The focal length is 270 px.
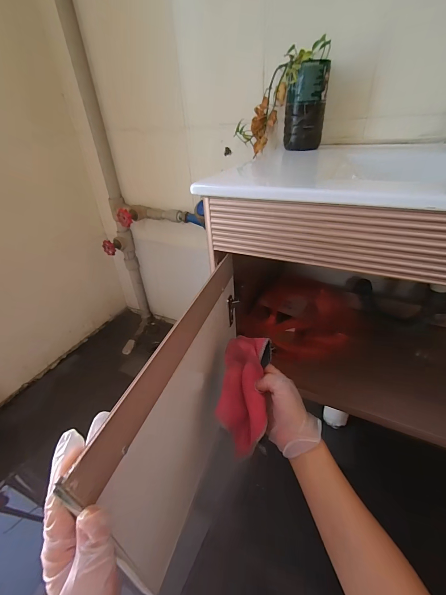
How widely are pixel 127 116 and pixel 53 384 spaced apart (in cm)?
109.5

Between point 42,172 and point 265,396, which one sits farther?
point 42,172

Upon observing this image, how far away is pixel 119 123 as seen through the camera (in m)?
0.958

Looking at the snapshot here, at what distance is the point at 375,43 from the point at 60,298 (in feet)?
4.301

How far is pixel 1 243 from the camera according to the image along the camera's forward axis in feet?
3.332

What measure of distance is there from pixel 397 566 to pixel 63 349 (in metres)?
1.251

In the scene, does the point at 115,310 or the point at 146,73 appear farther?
the point at 115,310

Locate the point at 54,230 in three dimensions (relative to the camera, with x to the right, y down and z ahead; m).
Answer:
(-0.741, -0.297, 1.213)

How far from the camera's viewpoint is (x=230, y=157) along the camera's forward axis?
81.1 cm

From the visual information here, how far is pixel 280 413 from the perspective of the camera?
0.355 metres

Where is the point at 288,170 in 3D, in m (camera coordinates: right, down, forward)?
(0.161, -0.314, 0.680)

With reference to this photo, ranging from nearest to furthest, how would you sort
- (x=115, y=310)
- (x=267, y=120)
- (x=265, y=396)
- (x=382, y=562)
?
(x=382, y=562) → (x=265, y=396) → (x=267, y=120) → (x=115, y=310)

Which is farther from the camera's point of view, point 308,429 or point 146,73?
point 146,73

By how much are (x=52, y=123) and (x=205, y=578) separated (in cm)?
171.8

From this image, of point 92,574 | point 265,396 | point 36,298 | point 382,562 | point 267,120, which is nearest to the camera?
point 92,574

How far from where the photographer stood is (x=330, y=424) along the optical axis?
902mm

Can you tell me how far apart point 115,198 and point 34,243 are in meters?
0.403

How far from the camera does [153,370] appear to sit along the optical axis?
0.266 metres

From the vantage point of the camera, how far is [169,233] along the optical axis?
3.781 ft

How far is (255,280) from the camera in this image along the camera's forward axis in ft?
2.590

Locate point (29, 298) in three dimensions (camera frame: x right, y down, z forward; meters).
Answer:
(-0.767, 0.004, 1.092)

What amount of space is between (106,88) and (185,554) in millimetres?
1325

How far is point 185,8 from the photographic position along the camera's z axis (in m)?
0.915
